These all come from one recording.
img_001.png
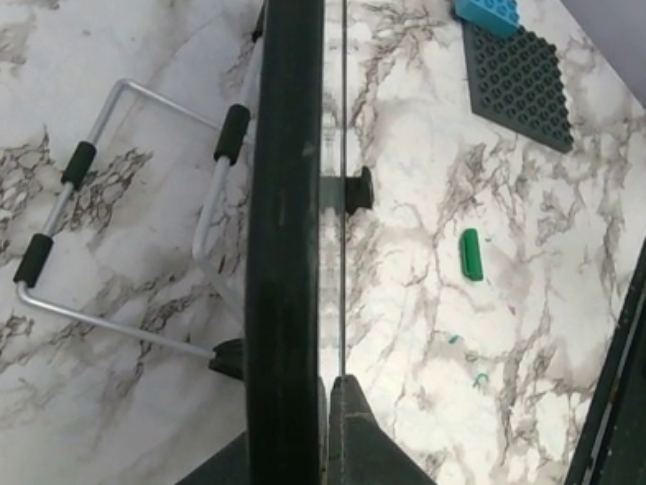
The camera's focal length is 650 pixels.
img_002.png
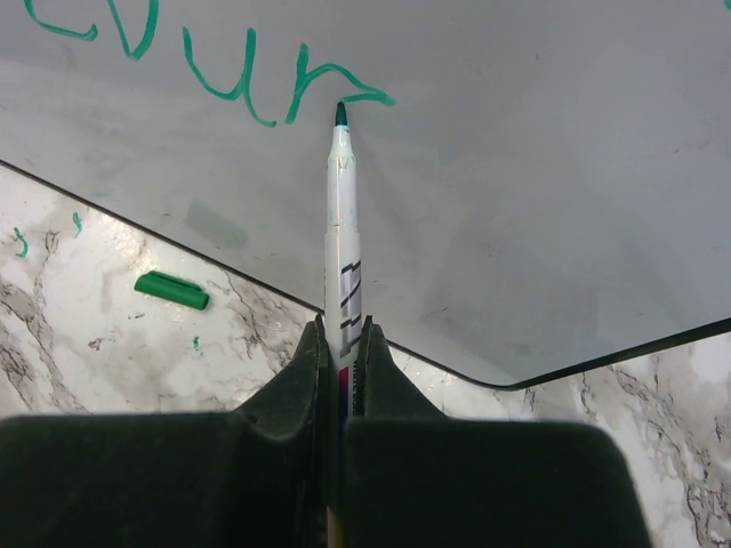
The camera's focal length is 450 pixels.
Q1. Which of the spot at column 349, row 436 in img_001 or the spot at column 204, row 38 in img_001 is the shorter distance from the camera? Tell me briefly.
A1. The spot at column 349, row 436 in img_001, it seems.

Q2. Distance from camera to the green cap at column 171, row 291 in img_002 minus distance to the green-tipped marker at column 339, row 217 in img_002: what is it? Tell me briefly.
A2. The green cap at column 171, row 291 in img_002 sits 0.147m further back.

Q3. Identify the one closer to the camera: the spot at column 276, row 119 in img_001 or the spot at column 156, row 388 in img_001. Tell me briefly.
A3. The spot at column 276, row 119 in img_001 is nearer the lens.

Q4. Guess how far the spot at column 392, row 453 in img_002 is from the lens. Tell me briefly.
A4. About 0.033m.

